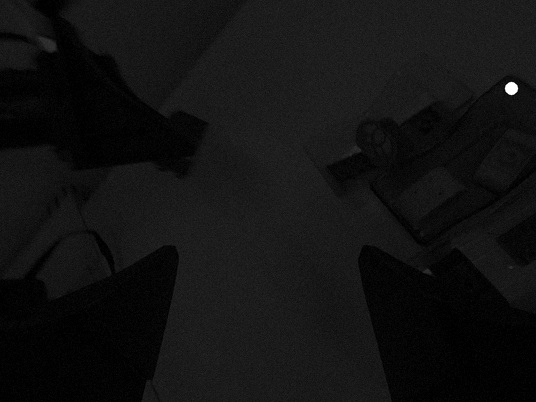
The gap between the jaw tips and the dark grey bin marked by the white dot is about 0.30 m.
